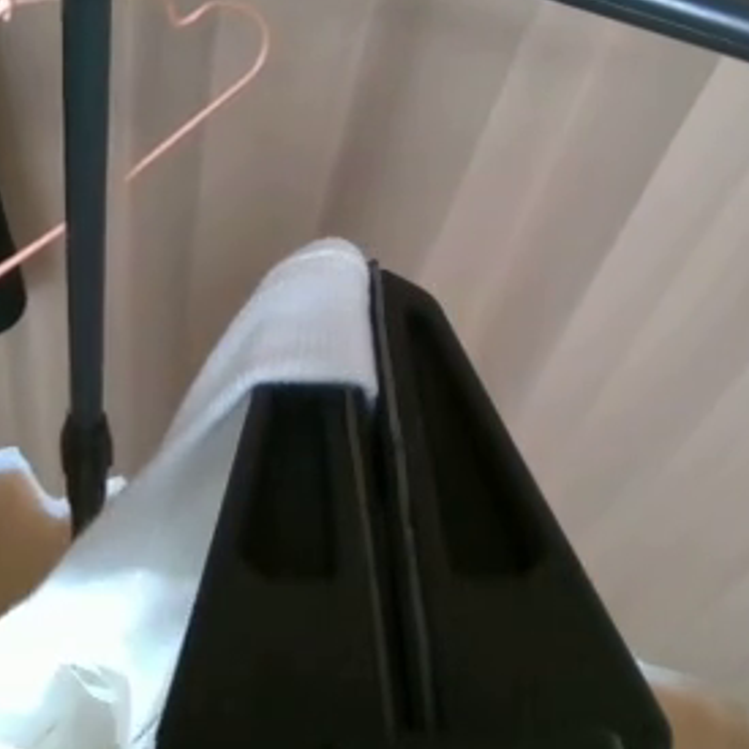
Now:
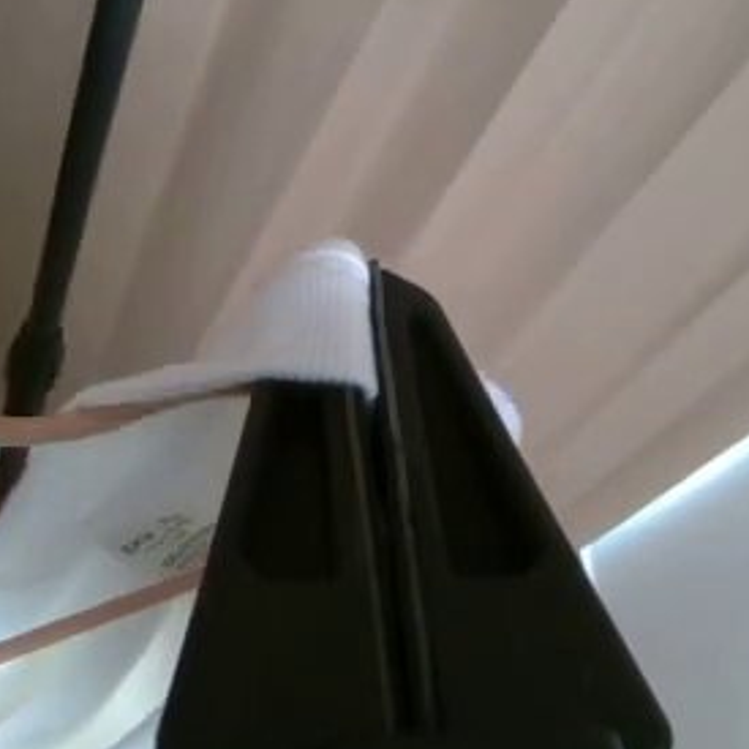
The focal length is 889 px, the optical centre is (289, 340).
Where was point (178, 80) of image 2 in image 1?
[310, 171]
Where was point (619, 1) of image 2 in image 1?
out of view
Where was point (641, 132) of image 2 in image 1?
out of view
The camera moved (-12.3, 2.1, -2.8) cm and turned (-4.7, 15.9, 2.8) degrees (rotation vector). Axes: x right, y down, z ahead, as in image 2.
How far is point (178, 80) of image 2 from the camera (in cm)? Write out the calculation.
Match in image 1: (310, 171)
Lens distortion: small
Corrected for the turn = (310, 171) rotated by (4.7, -15.9, -2.8) degrees = (45, 92)
Parallax in x = 45 − 178 = -133 px
Pixels from centre = 45 − 289 = -244 px
Depth = (focal length × move right − pixels from centre × move ahead) ÷ parallax = (889 × (-12.3) − (-244) × (-2.8)) ÷ (-133) = (-10934.7 − 683.2) ÷ (-133) = -11617.9 ÷ (-133) = 87.4 cm
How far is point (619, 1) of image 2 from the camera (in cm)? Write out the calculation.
Match in image 1: out of view, so can't triangulate
Depth by eye ≈ 74.2 cm
